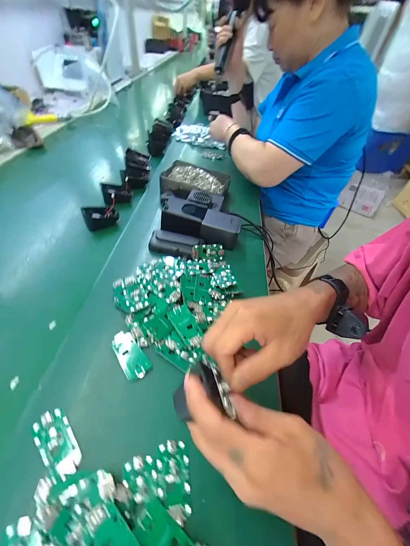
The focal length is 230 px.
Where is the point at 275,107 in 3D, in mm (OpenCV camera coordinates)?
(202, -474, 660)

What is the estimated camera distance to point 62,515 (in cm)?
19.9

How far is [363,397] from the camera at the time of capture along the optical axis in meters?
0.341

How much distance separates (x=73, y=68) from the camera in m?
1.089

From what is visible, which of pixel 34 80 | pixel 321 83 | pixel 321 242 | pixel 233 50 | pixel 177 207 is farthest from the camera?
pixel 34 80

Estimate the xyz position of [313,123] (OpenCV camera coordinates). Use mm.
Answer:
(249, -346, 531)

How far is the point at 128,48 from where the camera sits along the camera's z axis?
132.8 centimetres

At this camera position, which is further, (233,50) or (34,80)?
(34,80)

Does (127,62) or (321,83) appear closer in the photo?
(321,83)

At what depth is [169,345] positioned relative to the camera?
31.9 cm

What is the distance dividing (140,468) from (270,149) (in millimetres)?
652

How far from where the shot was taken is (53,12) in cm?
111.7

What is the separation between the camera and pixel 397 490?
10.07 inches

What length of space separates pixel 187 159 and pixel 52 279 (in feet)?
2.282

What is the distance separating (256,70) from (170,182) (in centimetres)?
122.2

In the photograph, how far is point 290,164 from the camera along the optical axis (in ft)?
1.901

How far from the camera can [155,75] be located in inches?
69.03

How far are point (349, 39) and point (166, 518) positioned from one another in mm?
915

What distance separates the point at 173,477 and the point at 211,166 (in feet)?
2.639

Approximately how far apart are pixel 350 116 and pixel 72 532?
79.6 cm

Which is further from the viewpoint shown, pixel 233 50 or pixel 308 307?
pixel 233 50

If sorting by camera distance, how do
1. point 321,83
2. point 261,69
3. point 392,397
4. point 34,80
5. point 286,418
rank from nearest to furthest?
point 286,418
point 392,397
point 321,83
point 34,80
point 261,69

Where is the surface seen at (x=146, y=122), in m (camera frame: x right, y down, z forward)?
(-0.584, -1.502, 2.297)
